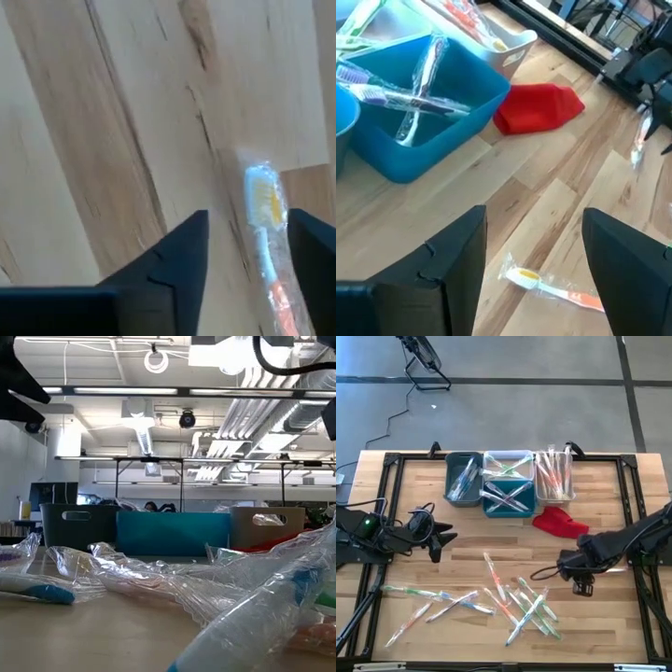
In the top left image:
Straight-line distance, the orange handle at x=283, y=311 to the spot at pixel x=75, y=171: 0.135 meters.
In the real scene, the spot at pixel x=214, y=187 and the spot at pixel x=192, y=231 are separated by 0.067 meters, point to point.
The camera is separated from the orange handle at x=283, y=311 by 0.160 meters.
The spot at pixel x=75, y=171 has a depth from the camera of 0.159 meters.
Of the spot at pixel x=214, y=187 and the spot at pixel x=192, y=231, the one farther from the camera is the spot at pixel x=214, y=187.
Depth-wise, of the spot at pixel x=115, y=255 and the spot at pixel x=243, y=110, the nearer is the spot at pixel x=243, y=110.
